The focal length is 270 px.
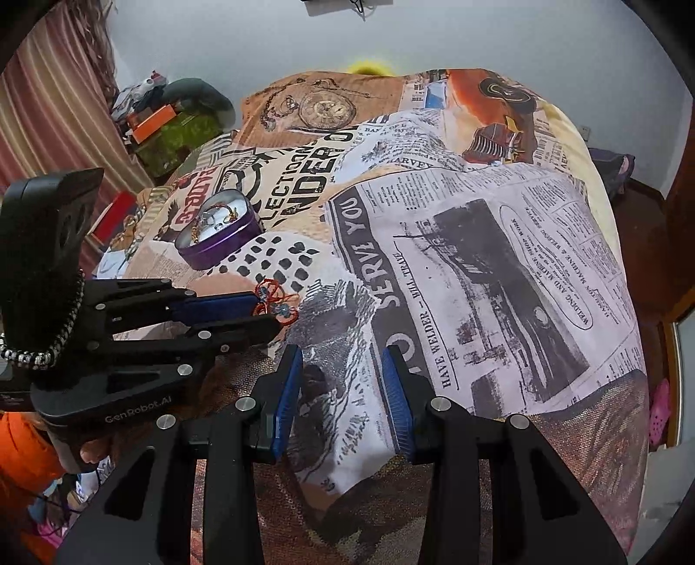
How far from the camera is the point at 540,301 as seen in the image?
0.490ft

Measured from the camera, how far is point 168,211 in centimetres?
36.0

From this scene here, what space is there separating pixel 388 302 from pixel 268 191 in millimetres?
237

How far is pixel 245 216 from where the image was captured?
0.25m

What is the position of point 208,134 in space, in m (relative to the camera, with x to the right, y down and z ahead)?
(-0.848, -0.999, 1.394)

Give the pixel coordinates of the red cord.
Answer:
(278, 299)

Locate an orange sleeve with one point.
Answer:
[26, 452]

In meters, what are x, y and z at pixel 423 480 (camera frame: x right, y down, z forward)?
(0.039, 0.090, 0.097)

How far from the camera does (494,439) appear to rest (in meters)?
0.06

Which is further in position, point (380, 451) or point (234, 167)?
point (234, 167)

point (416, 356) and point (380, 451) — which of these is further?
point (416, 356)

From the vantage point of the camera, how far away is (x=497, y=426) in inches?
2.59

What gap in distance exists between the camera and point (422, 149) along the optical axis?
0.833 feet

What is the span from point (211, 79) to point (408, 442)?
1.92m

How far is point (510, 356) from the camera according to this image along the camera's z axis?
0.428ft

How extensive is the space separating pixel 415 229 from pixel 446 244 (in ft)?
0.10

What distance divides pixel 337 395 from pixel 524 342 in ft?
0.38

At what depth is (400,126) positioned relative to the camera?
1.054 feet

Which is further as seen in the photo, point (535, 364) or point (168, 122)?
point (168, 122)
